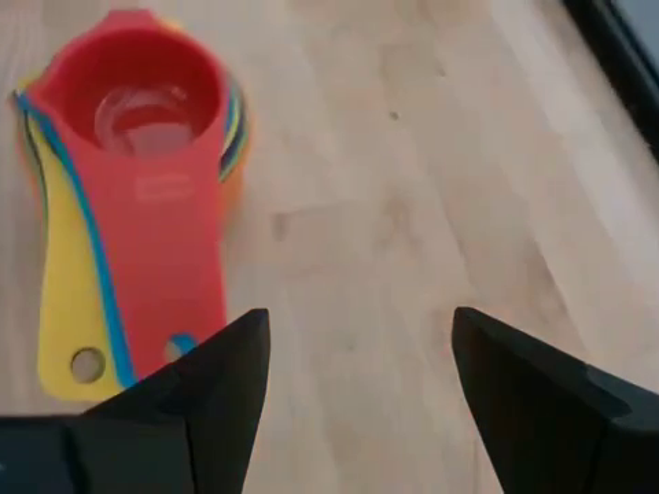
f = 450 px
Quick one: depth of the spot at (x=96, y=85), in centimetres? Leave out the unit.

15.4

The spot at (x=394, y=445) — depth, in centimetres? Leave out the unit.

19.1

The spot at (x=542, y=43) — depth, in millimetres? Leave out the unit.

309

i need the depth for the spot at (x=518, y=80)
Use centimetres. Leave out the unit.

29.0

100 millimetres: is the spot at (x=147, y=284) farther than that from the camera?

Yes

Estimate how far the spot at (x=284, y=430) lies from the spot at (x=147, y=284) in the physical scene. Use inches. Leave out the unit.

3.5

